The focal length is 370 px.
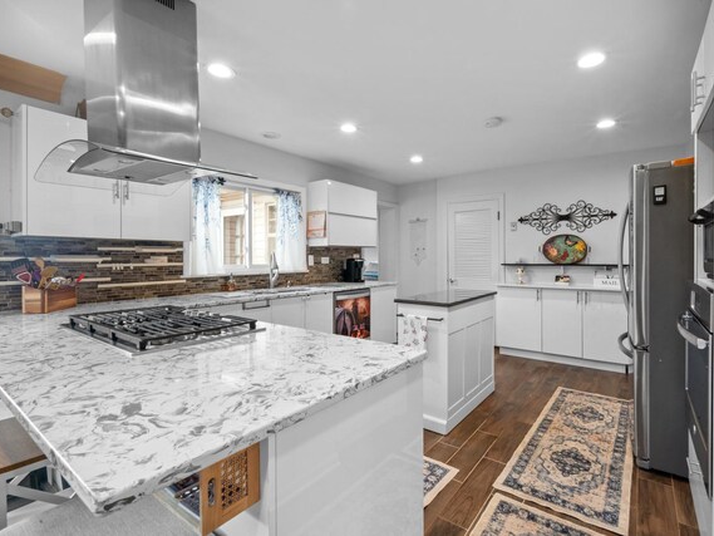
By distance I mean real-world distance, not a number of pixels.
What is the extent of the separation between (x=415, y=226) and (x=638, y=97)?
11.9 ft

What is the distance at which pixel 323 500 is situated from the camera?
34.6 inches

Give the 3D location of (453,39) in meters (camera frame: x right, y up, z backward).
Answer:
(0.57, 1.33, -2.11)

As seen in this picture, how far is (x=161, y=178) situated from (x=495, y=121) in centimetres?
280

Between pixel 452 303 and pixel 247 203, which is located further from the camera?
pixel 247 203

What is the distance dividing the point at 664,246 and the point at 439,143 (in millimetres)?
2533

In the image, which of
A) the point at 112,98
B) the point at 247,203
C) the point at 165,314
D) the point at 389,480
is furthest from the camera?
the point at 247,203

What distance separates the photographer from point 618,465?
212cm

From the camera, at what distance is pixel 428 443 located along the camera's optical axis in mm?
2477

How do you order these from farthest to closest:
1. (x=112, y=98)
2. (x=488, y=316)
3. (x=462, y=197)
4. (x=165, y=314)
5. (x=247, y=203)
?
(x=462, y=197) → (x=247, y=203) → (x=488, y=316) → (x=165, y=314) → (x=112, y=98)

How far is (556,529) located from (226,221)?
3.77m

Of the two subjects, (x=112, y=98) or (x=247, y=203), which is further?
(x=247, y=203)

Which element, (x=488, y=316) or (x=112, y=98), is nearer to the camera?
(x=112, y=98)

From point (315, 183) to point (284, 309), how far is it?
1.85 metres

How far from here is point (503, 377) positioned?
382 cm

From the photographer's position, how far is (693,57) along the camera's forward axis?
7.23ft

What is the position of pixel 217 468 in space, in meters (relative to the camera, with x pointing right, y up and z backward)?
(-0.27, -0.39, -0.72)

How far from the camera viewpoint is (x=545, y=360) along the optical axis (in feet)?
14.3

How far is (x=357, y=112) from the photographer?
126 inches

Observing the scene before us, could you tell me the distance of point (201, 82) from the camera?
265 centimetres

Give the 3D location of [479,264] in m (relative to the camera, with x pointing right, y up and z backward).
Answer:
(1.84, 0.06, -5.38)

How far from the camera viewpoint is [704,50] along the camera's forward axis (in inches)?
58.8

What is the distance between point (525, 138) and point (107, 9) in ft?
11.8
